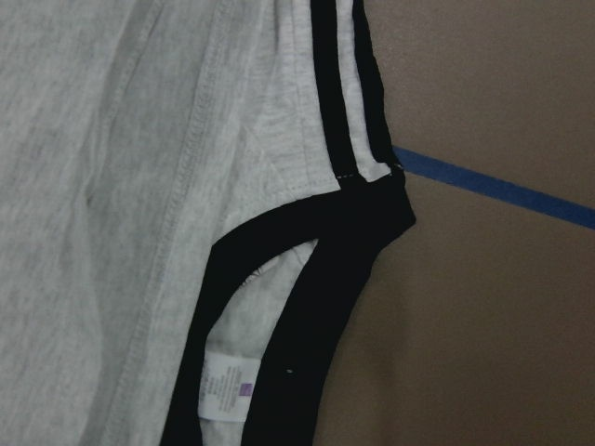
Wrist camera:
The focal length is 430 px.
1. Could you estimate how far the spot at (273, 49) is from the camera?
Around 19.1 centimeters.
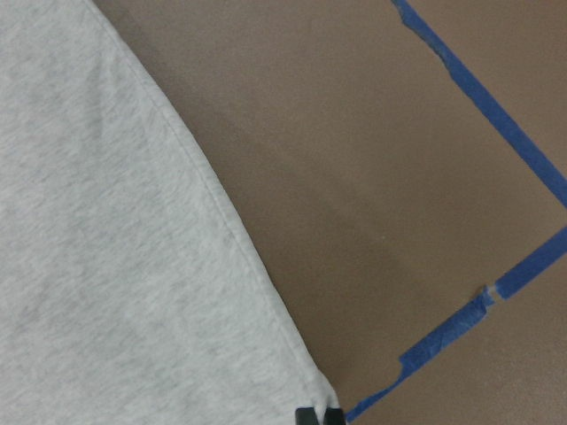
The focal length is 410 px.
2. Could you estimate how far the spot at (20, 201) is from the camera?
Around 22.6 centimeters.
